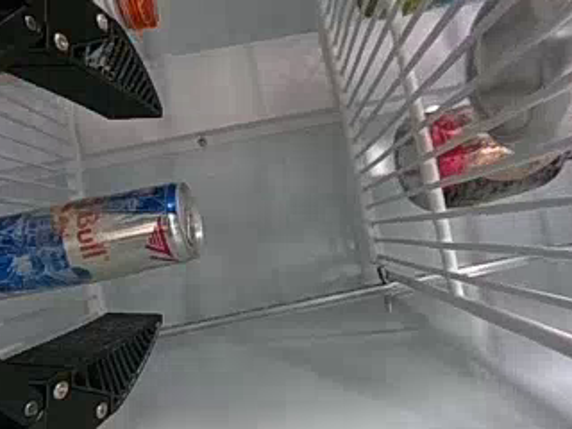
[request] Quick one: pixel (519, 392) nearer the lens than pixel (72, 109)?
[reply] yes
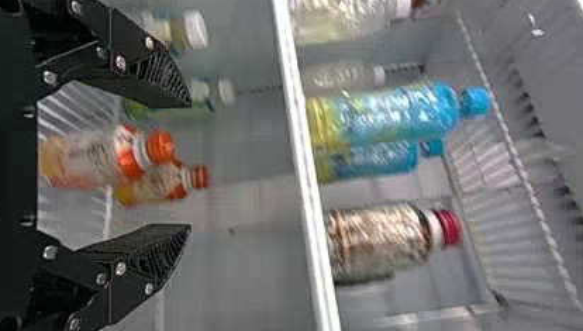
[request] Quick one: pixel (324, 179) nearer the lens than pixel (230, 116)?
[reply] yes
